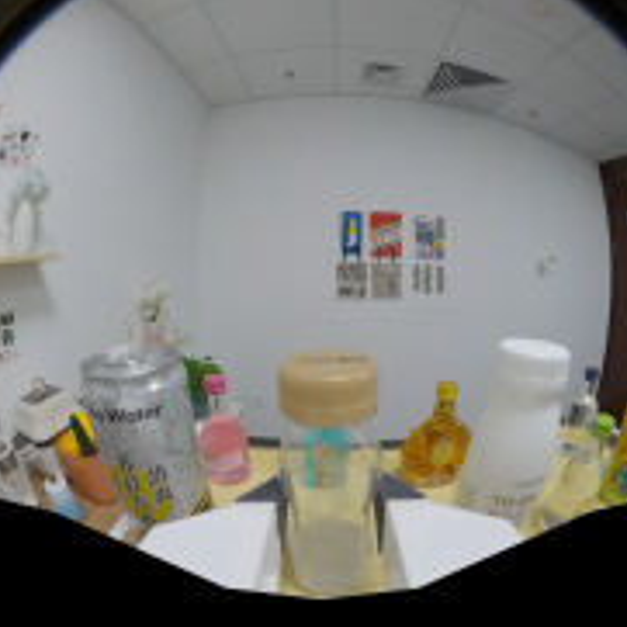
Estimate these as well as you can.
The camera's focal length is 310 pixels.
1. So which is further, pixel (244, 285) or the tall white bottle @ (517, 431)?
Pixel (244, 285).
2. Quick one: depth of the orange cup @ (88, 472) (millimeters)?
Maybe 453 mm.
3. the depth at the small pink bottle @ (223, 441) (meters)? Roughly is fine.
The depth is 0.23 m.
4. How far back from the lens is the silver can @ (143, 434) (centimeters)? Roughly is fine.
Somewhere near 10 cm.
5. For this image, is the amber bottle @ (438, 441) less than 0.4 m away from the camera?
Yes
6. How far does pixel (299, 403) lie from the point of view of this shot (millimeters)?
87 mm or so.
